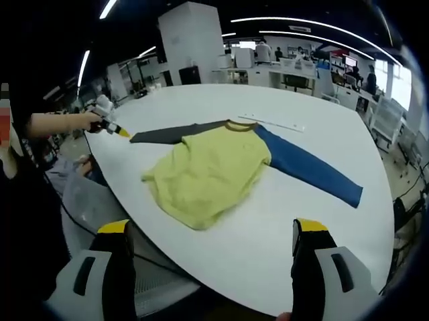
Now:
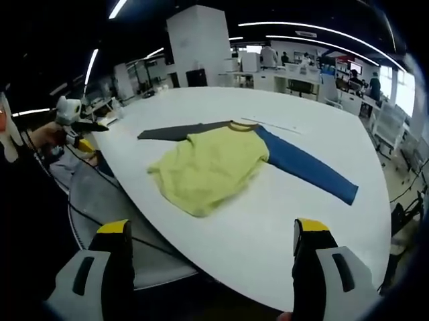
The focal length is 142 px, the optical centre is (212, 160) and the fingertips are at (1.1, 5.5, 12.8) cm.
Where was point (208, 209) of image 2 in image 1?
[209, 221]
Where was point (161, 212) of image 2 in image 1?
[158, 225]
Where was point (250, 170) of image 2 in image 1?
[252, 175]
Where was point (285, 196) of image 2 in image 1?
[289, 202]
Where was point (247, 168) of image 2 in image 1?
[249, 174]
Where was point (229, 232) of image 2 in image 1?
[232, 245]
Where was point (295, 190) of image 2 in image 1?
[300, 195]
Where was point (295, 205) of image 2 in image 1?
[299, 210]
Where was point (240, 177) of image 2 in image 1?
[243, 184]
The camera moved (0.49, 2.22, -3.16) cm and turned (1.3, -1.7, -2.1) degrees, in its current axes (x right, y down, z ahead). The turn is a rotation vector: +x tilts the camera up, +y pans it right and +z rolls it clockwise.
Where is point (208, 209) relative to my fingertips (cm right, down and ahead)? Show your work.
In image 1: (209, 221)
Lens distortion: too large to triangulate
Depth by eye ≈ 31.1 cm
Right of the camera ≈ -0.8 cm
Down from the camera ≈ 11.2 cm
Offset = (right, down, depth) − fingertips = (-0.8, 11.2, 31.1) − (1.1, 5.5, 12.8) = (-1.9, 5.7, 18.3) cm
Between the fingers? no
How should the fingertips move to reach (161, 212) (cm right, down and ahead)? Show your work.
In image 1: (158, 225)
Lens distortion: too large to triangulate
Depth by eye ≈ 32.0 cm
Right of the camera ≈ -12.7 cm
Down from the camera ≈ 13.1 cm
Offset = (right, down, depth) − fingertips = (-12.7, 13.1, 32.0) − (1.1, 5.5, 12.8) = (-13.8, 7.6, 19.2) cm
Between the fingers? no
